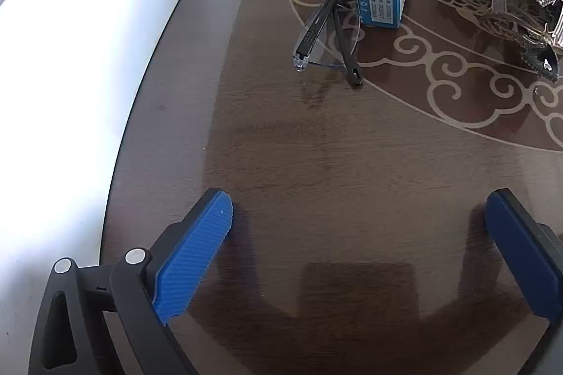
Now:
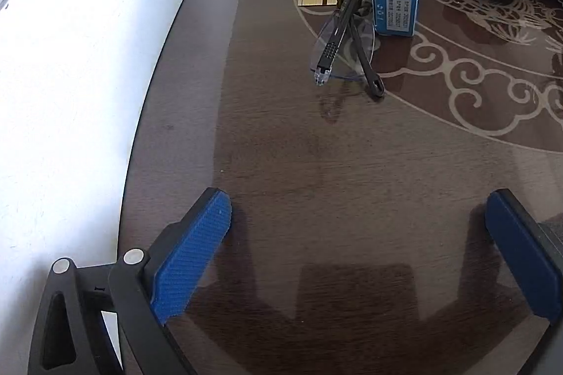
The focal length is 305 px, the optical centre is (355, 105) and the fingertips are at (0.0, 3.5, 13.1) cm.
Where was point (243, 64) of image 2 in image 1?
[234, 51]
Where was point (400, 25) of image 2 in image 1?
[384, 17]
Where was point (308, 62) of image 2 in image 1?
[292, 50]
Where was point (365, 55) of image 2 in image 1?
[346, 44]
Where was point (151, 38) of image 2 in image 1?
[151, 25]
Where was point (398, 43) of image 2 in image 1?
[384, 34]
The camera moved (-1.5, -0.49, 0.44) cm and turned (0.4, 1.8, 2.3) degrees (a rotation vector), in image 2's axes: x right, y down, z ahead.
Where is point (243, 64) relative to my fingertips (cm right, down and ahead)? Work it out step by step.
Same point in image 1: (234, 51)
Lens distortion: too large to triangulate
Depth ≈ 15.7 cm
Right of the camera ≈ -6.1 cm
Down from the camera ≈ -2.2 cm
Offset = (right, down, depth) - fingertips = (-6.1, -2.2, 15.7) - (0.0, 3.5, 13.1) = (-6.1, -5.7, 2.6) cm
Between the fingers? no
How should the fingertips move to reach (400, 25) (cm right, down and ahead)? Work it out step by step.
Same point in image 1: (384, 17)
Lens distortion: small
With the camera's turn undone = (384, 17) rotated by (-0.4, -1.8, -2.3) degrees = (371, 19)
Disparity in x = 371 - 400 = -29 px
Pixels from centre = 371 - 355 = 16 px
Depth = (focal length × move right - pixels from centre × move ahead) / disparity = (305 × (-1.5) - 16 × 0.44) / (-29) = (-457.5 - 7.04) / (-29) = -464.54 / (-29) = 16.0 cm
Right of the camera = (x - centre x) × depth / focal length = (400 - 355) × 16.0 / 305 = 2.4 cm
Down from the camera = (y - centre y) × depth / focal length = (25 - 105) × 16.0 / 305 = -4.2 cm
Offset = (right, down, depth) - fingertips = (2.4, -4.2, 16.0) - (0.0, 3.5, 13.1) = (2.4, -7.7, 2.9) cm
Between the fingers? no
